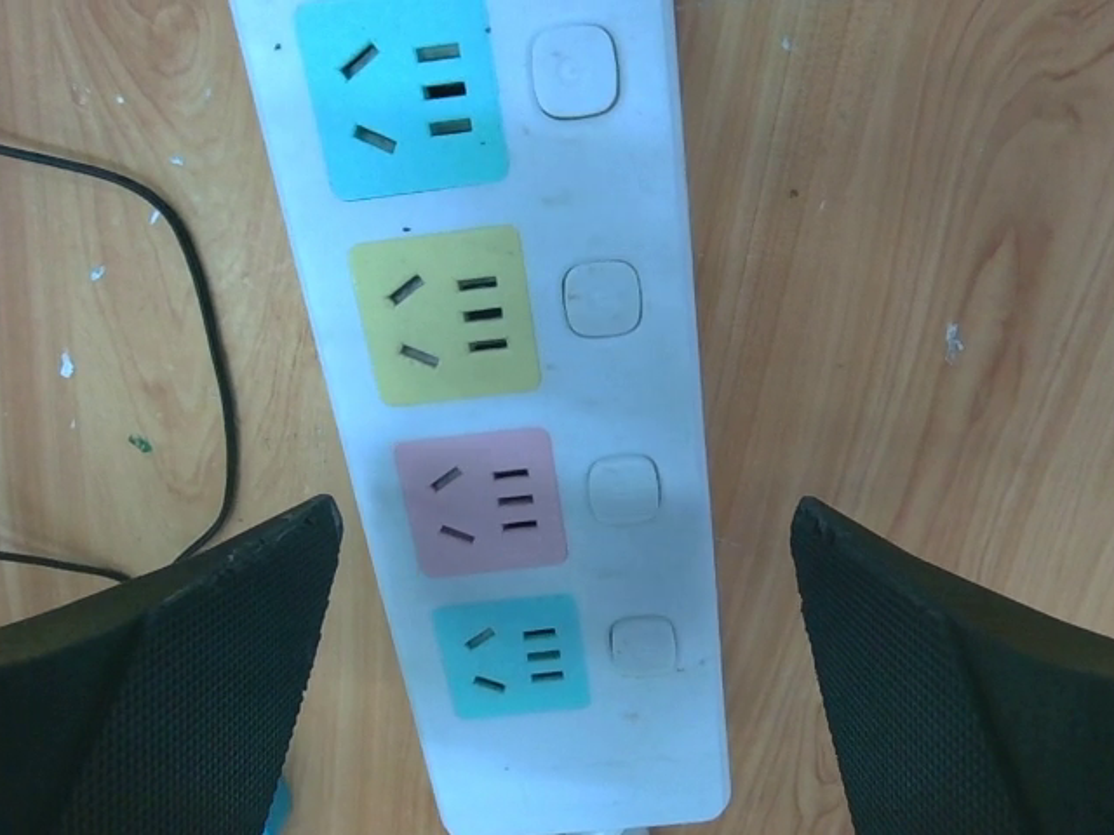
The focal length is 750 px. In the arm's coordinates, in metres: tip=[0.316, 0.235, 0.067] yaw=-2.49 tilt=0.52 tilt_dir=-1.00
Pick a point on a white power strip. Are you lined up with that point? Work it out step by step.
White power strip: at (474, 120)
Going straight down, the gripper lands at: (563, 481)
Offset right in the picture ≈ -0.016 m
Offset up in the picture ≈ 0.073 m
Picture right, in the arm's axes = (cos(yaw), sin(yaw)) = (cos(-2.49), sin(-2.49)) = (-0.795, -0.606)
Picture up, in the arm's axes = (-sin(yaw), cos(yaw)) = (0.606, -0.795)
Move = offset right · picture right + offset up · picture up = -0.016 · (-0.795, -0.606) + 0.073 · (0.606, -0.795) = (0.057, -0.048) m
Goal = tip + move = (0.316, 0.235) + (0.057, -0.048) = (0.373, 0.187) m
Distance to move = √(0.057² + (-0.048)²) = 0.075 m
Lined up (within 0.02 m)? 0.075 ≥ 0.02, so no
